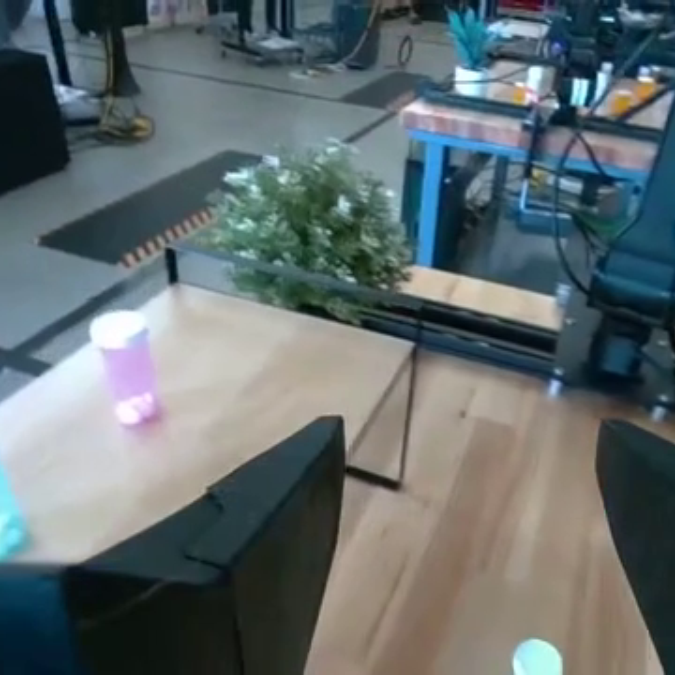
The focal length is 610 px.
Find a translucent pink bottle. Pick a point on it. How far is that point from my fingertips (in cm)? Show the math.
Where the fingertips would meet: pixel (484, 449), depth ≈ 11.0 cm
Translucent pink bottle: pixel (117, 327), depth ≈ 31.5 cm
Forward = object depth − fingertip depth = 31.5 − 11.0 = 20.5 cm
Right of the fingertips ≈ -17.2 cm
Down from the fingertips ≈ -2.7 cm
Straight-line distance = √(forward² + right² + down²) = √(20.5² + (-17.2)² + (-2.7)²) = 26.9 cm
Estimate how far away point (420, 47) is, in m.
5.691
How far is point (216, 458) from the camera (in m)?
0.326
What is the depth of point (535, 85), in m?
1.774
